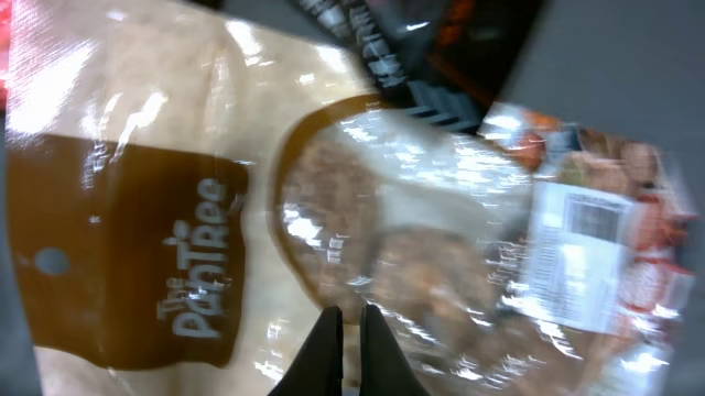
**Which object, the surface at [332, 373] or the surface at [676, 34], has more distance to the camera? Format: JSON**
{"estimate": "surface at [676, 34]"}

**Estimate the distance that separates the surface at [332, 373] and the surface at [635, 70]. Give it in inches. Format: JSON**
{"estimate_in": 6.1}

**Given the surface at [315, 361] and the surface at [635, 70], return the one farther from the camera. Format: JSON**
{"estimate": "surface at [635, 70]"}

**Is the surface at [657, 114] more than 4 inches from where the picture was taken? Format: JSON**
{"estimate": true}

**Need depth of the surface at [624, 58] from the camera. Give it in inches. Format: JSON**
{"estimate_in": 5.3}

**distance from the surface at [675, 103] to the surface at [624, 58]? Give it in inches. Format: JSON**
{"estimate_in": 1.2}

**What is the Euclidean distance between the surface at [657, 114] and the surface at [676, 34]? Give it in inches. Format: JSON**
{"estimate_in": 1.2}

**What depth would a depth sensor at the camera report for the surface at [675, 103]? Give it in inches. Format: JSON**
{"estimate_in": 5.5}

